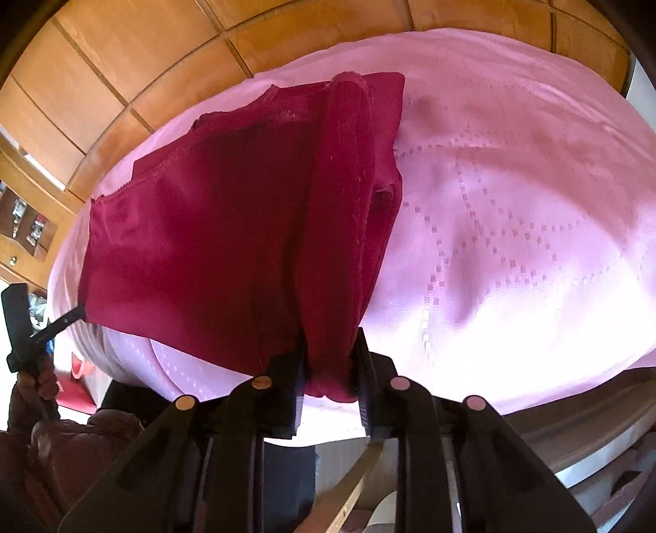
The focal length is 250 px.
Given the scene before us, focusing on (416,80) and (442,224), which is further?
(416,80)

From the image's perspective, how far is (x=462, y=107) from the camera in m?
0.19

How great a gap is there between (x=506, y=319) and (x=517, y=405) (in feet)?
0.24

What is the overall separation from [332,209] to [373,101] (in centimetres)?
13.5

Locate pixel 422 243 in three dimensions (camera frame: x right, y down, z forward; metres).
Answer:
(0.057, -0.022, 0.144)

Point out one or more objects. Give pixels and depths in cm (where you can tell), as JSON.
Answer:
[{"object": "garment", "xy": [205, 246], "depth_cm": 17.8}, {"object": "wooden cabinet", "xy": [25, 230]}]

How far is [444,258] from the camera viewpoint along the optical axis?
13.6 cm

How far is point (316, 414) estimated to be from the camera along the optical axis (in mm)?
155

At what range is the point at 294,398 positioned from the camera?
7.6 centimetres

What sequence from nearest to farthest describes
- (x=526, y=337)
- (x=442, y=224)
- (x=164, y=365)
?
(x=526, y=337) → (x=442, y=224) → (x=164, y=365)

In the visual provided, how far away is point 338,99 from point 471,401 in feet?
0.54

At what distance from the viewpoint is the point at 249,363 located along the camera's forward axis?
0.466 feet

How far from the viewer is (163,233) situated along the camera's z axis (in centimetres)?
19.3

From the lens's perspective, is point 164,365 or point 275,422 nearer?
point 275,422

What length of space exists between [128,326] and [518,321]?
30.1 cm

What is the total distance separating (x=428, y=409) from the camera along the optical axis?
66mm

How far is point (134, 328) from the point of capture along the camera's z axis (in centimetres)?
18.0

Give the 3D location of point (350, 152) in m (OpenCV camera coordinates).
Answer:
(0.011, -0.062, 0.112)
